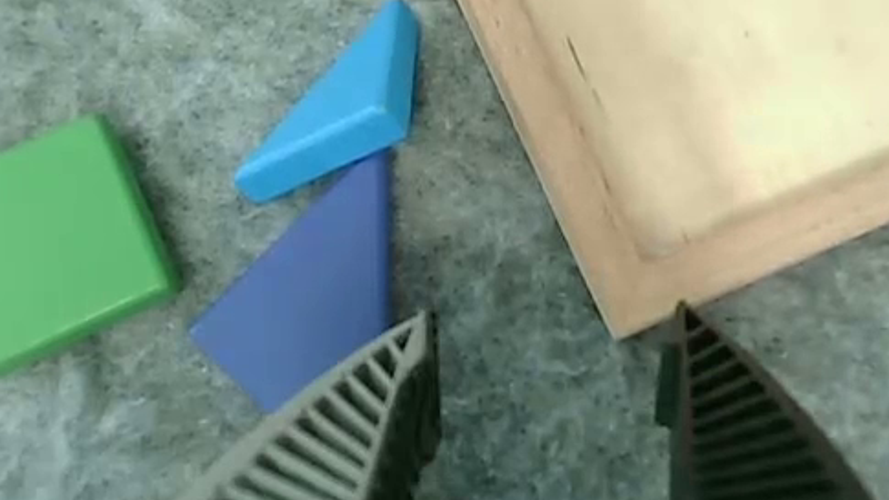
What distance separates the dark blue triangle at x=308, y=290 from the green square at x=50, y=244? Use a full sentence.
The distance separating the dark blue triangle at x=308, y=290 and the green square is roughly 44 millimetres.

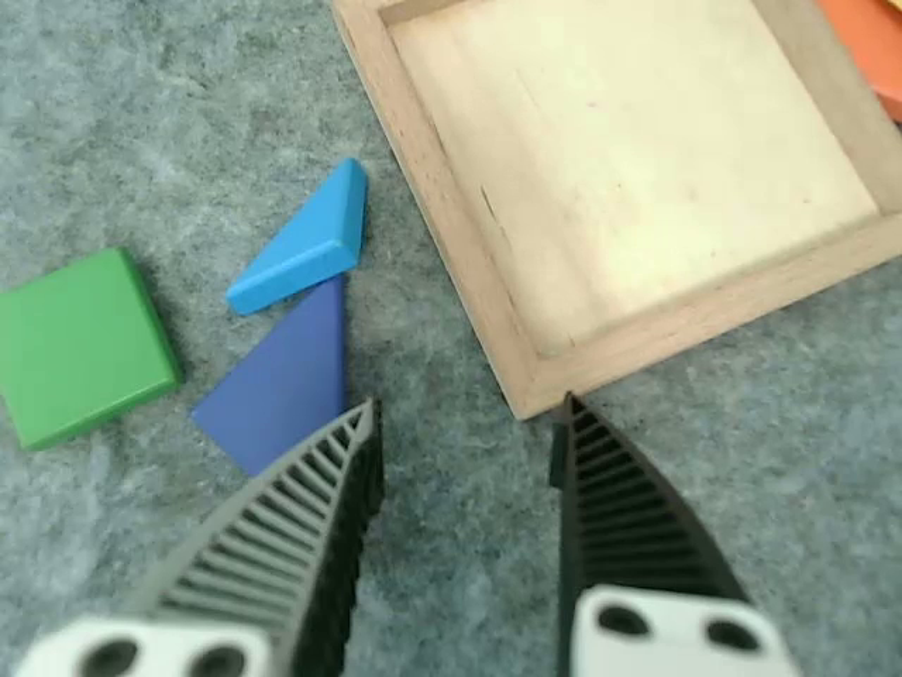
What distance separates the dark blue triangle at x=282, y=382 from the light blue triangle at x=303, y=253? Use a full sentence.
The distance separating the dark blue triangle at x=282, y=382 and the light blue triangle at x=303, y=253 is roughly 30 millimetres.

